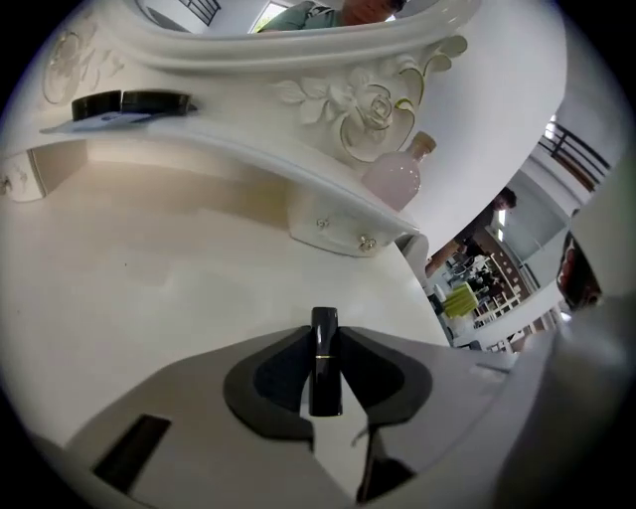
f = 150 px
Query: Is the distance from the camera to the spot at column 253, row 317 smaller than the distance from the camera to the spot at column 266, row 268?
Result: Yep
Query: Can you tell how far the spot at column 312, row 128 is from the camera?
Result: The spot at column 312, row 128 sits about 6.9 in away.
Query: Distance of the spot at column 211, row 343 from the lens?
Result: It's roughly 3.2 in from the lens.
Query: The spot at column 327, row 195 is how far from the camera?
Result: 5.1 in or so.
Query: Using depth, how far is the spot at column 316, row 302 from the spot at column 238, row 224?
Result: It comes to 4.9 in.
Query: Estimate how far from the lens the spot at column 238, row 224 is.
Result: About 6.4 in.
